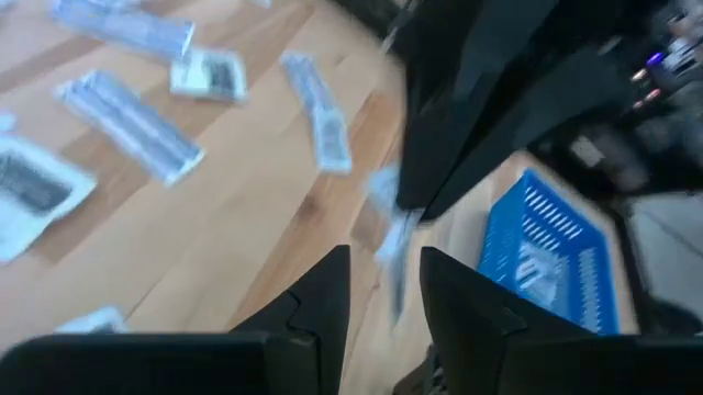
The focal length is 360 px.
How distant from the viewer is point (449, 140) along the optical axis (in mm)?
107

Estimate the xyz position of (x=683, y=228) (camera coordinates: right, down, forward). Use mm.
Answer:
(3023, 281, 3224)

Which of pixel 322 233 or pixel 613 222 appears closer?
pixel 322 233

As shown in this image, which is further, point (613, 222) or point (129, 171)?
point (613, 222)

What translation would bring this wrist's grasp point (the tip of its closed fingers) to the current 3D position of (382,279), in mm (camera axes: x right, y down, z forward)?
(13, 42, 158)

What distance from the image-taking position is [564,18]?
0.113 m

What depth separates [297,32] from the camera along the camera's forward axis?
0.373m

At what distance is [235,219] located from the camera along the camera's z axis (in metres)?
0.234

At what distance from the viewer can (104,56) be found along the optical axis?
0.811ft

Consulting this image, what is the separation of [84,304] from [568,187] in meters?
0.559

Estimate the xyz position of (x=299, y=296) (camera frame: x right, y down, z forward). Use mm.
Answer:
(-11, 20, 72)

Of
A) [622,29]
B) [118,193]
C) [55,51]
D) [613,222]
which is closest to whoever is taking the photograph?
[622,29]

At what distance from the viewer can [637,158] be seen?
5.69 inches

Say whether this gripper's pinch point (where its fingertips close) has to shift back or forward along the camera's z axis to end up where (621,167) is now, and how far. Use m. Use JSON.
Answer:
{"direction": "forward", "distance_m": 0.042}

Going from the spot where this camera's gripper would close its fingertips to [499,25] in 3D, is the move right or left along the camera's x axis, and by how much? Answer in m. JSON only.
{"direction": "right", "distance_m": 0.034}

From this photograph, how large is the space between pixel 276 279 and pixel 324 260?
0.471 feet

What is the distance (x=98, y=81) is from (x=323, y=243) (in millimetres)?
186

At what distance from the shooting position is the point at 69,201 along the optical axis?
0.191 metres

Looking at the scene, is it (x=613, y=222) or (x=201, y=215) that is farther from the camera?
(x=613, y=222)

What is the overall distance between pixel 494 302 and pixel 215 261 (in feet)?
0.598

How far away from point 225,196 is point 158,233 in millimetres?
48

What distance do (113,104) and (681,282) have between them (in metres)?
3.755

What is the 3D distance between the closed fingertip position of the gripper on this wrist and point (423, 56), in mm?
75

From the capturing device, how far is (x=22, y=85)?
21.1cm

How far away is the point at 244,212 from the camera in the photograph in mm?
240

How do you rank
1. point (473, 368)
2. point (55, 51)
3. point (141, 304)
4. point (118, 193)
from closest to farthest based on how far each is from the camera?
point (473, 368) → point (141, 304) → point (118, 193) → point (55, 51)

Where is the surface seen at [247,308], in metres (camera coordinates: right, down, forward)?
(-0.061, 0.065, 0.209)
